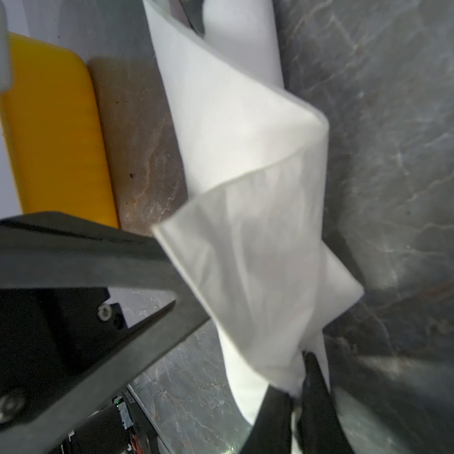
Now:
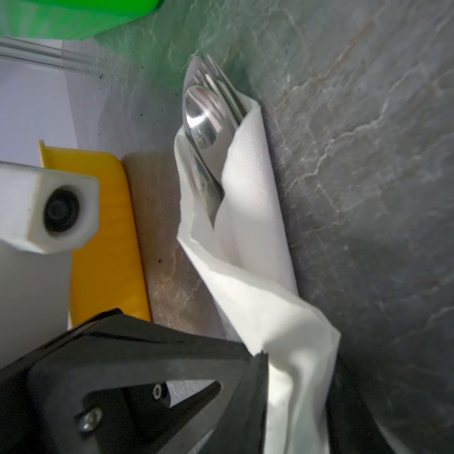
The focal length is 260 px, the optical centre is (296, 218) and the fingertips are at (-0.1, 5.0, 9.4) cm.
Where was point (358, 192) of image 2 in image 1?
[385, 11]
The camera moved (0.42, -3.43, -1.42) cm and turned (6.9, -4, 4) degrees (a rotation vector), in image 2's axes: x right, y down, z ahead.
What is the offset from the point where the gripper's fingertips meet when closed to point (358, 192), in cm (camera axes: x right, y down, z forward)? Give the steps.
Match in image 1: (385, 11)
Lens distortion: small
With the camera's turn undone = (385, 11) rotated by (-6.9, 4, -4) degrees = (384, 48)
Shift in y = 48 - 192 = -144 px
Pixels from centre = 48 - 218 = -170 px
Depth = (focal length * move down - pixels from centre * move ahead) / shift = (260 * (-3.43) - (-170) * (-1.42)) / (-144) = (-891.8 - 241.4) / (-144) = -1133.2 / (-144) = 7.9 cm
Right of the camera = (x - centre x) * depth / focal length = (358 - 296) * 7.9 / 260 = 1.9 cm
Down from the camera = (y - centre y) * depth / focal length = (192 - 218) * 7.9 / 260 = -0.8 cm
Offset = (right, down, depth) - fingertips = (1.9, -0.8, 7.9) - (-0.1, 5.0, 9.4) = (2.0, -5.8, -1.5) cm
Between the fingers? no
